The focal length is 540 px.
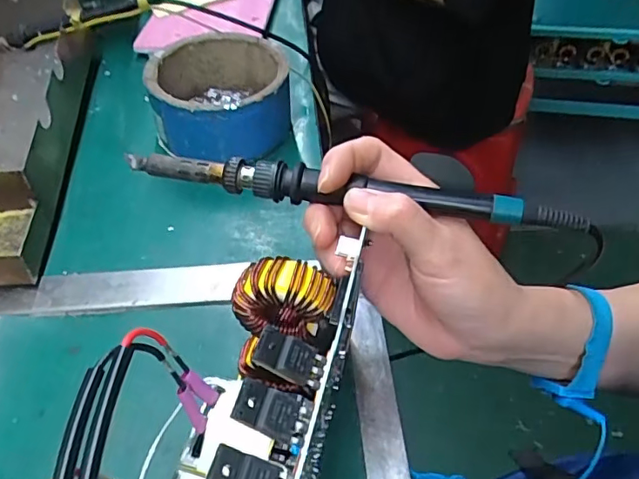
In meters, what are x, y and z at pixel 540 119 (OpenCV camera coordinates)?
(0.657, -0.357, 1.594)

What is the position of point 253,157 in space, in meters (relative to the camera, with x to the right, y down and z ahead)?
(-0.057, -0.072, 0.466)

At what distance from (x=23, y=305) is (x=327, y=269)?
0.237m

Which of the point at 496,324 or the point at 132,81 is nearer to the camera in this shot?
the point at 496,324

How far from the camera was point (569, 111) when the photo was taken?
1.620 m

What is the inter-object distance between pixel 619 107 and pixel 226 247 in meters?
1.639

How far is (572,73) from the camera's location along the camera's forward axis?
1627 mm

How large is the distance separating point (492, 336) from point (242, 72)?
37.1cm

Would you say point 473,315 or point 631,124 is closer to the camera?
point 473,315

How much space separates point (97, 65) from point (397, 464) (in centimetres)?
50.6

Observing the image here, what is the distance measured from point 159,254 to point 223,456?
0.830 ft

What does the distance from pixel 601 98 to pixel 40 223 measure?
1691mm

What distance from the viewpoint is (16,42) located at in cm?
49.2

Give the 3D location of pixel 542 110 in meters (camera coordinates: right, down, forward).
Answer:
(0.674, -0.390, 1.615)

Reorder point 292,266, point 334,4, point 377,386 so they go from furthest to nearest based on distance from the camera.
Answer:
point 334,4, point 377,386, point 292,266

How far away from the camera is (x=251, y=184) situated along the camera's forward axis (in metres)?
0.279

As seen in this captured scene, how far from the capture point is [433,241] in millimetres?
247

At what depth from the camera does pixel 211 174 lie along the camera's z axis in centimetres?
28.2

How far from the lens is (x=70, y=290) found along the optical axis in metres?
0.381

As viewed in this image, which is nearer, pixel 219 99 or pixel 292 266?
pixel 292 266

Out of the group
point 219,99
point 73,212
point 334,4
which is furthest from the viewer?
point 334,4

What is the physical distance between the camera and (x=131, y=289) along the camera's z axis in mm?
379

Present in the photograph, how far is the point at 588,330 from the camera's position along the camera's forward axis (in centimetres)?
29.7
